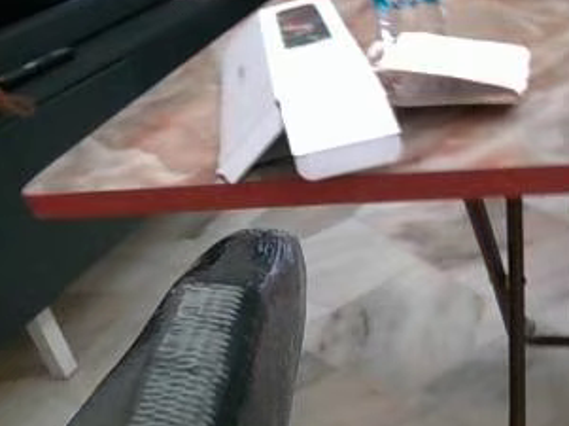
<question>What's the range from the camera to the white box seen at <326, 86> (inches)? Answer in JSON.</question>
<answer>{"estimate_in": 18.1}</answer>
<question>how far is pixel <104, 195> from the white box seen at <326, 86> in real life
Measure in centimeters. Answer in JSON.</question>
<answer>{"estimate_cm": 15.7}</answer>
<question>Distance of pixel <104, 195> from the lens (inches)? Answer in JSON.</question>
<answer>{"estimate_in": 19.7}</answer>
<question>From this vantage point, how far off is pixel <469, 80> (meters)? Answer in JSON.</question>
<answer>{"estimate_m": 0.432}</answer>
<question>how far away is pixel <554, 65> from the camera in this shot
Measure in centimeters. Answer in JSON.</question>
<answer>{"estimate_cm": 49.3}</answer>
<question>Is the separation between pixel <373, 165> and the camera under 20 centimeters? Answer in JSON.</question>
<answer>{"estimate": false}</answer>
